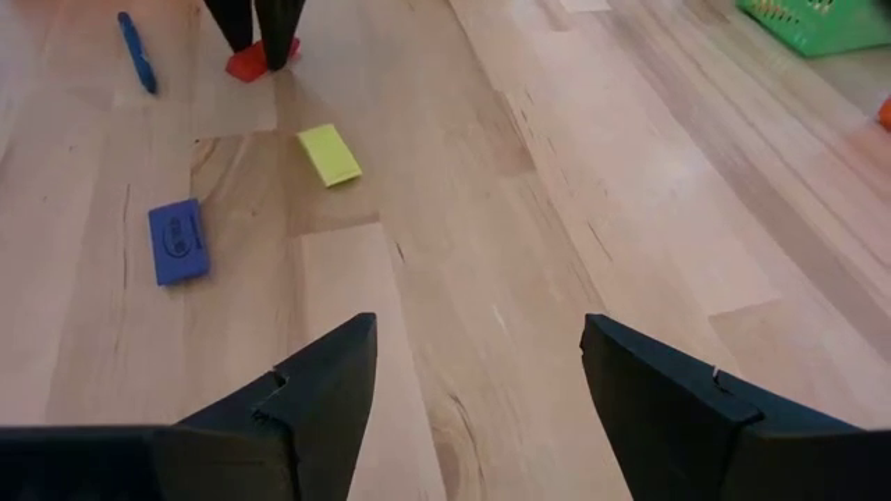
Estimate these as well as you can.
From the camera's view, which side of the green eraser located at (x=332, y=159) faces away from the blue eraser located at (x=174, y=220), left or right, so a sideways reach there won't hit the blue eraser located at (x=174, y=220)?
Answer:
right
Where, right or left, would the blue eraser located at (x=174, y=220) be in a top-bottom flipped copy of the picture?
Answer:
left
